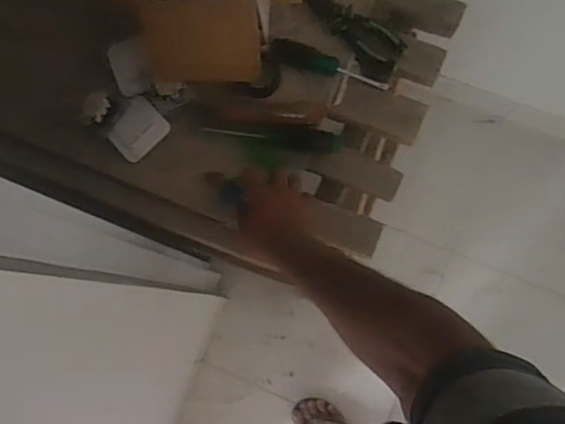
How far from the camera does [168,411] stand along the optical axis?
1.273 meters

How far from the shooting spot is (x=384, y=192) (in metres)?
0.738

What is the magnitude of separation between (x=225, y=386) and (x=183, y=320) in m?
0.192

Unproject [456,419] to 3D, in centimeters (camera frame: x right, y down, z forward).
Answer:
(9.7, 11.5, 29.7)

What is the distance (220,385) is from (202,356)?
0.272 ft

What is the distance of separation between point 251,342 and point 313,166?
26.82 inches

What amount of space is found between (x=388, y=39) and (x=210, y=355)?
0.875m

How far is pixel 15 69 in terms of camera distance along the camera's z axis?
2.518 feet

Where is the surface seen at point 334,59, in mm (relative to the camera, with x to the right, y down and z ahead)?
(73, -213, 740)

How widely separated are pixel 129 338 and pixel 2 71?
28.34 inches

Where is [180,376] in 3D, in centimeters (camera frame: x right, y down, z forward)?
(-25.2, 40.4, 128.7)

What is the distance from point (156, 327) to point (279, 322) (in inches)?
11.83

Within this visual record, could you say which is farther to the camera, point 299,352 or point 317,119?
point 299,352

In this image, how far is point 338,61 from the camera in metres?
0.754

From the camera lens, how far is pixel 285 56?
0.751 m

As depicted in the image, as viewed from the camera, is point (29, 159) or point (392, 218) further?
point (392, 218)

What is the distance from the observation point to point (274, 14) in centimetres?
78.9

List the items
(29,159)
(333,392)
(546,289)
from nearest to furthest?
(29,159) < (333,392) < (546,289)

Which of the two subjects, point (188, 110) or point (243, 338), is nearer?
point (188, 110)

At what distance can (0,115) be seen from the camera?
74.7 centimetres

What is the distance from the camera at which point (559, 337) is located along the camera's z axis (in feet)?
4.674

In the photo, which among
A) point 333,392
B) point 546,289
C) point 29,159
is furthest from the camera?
point 546,289

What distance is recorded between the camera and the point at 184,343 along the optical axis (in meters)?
1.292
